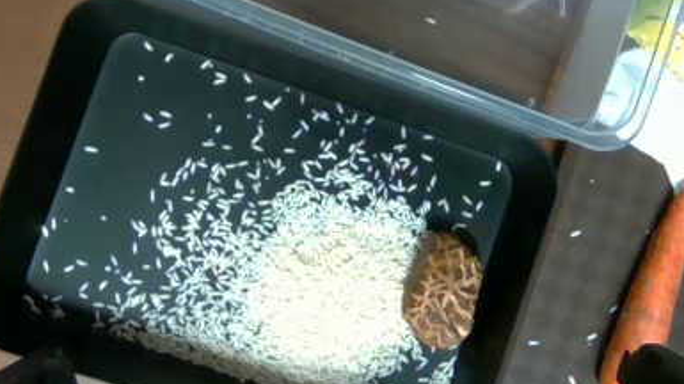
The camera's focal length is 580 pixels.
Need depth of the spot at (526, 144) from the camera.

It's roughly 32.3 cm from the lens.

Give me the depth of the spot at (565, 303).

Roughly 34.6 cm.

Say how far the spot at (615, 344) is from the spot at (540, 297).

About 5.1 cm.

What's the z-distance of the spot at (41, 125) from the camera?

Depth: 30.2 cm.

